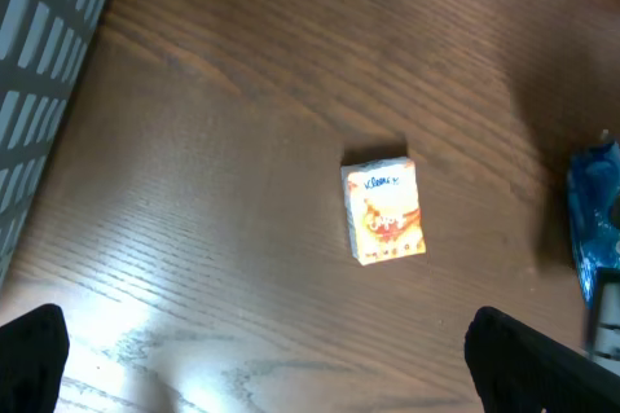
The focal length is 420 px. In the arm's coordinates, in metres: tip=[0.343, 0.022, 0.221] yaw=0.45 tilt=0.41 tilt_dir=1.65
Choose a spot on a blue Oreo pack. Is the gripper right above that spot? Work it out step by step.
Blue Oreo pack: at (599, 175)
Going straight down, the gripper lands at: (214, 202)
Offset right in the picture ≈ 0.300 m
Offset up in the picture ≈ 0.024 m
Picture right, in the arm's axes = (cos(yaw), sin(yaw)) = (cos(0.45), sin(0.45)) = (0.900, 0.435)
Picture up, in the arm's axes = (-sin(yaw), cos(yaw)) = (-0.435, 0.900)
Move = offset right · picture right + offset up · picture up = 0.300 · (0.900, 0.435) + 0.024 · (-0.435, 0.900) = (0.260, 0.152) m
Goal = tip + move = (0.343, 0.022) + (0.260, 0.152) = (0.603, 0.174) m
Distance to move = √(0.260² + 0.152²) = 0.301 m
Lined up (within 0.02 m)? 0.301 ≥ 0.02, so no
